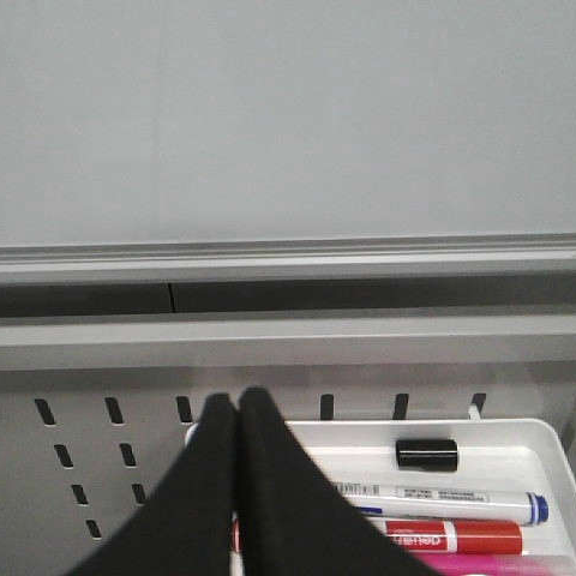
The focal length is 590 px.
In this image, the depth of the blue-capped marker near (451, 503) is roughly 30.1 cm.
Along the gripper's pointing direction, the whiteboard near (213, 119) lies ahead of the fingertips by 13.3 cm.
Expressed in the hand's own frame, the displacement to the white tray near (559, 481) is 16.8 cm right, 13.8 cm down and 15.0 cm forward.
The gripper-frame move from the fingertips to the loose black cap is 10.5 cm right, 13.6 cm down and 17.1 cm forward.
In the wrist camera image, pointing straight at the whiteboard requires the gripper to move up.
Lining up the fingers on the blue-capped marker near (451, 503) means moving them 10.9 cm right and 14.3 cm down.
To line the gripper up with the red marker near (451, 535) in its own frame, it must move 14.8 cm down.
